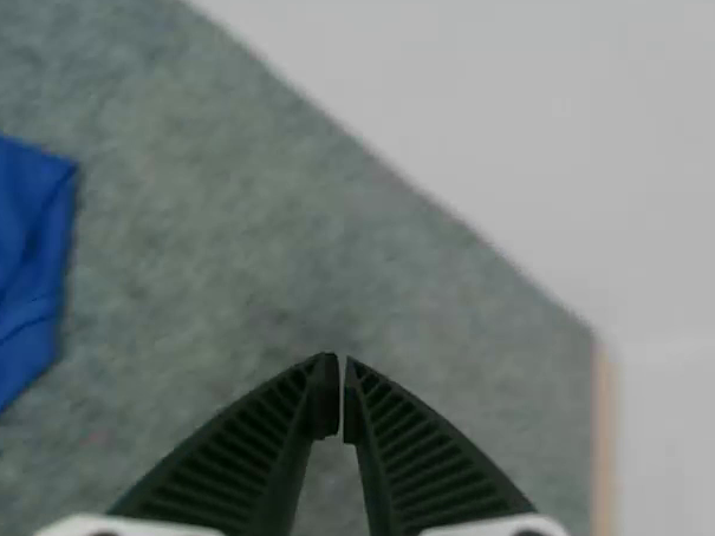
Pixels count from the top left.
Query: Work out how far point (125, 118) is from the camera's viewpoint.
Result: 26.9 cm.
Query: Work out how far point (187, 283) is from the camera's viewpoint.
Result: 26.7 cm.
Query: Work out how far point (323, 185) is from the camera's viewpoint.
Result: 34.0 cm.
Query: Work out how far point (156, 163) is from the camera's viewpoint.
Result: 27.3 cm.
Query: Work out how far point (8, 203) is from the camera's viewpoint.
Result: 22.7 cm.
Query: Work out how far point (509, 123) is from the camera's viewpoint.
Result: 34.1 cm.
